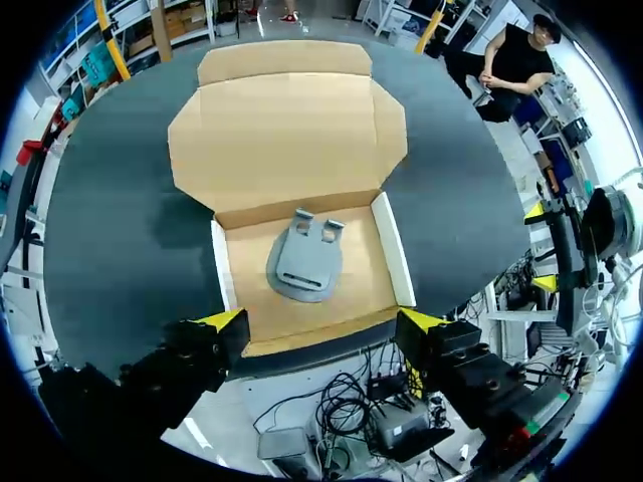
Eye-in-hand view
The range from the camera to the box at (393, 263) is 0.242 metres.
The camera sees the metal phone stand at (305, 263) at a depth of 0.222 metres.
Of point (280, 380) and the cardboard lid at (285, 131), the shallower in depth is the cardboard lid at (285, 131).
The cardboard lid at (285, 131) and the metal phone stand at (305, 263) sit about 0.139 metres from each other.
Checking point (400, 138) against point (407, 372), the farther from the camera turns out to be point (407, 372).
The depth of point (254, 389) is 0.728 metres.
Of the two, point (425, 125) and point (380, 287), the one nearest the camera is point (380, 287).
